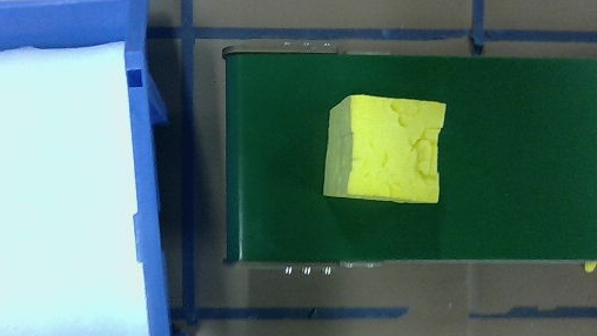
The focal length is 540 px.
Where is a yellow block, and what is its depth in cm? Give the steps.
Location: (381, 156)
Edge pixels: (328, 144), (438, 152)
Size in pixels = √((438 − 328)² + (152 − 144)²) = 110 px
Physical size ≈ 7.2 cm
Distance = focal length × physical size ÷ size in pixels = 540 × 7.2 ÷ 110 = 35.3 cm
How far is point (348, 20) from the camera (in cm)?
45.3
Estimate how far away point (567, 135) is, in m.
0.39
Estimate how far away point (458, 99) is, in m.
0.39
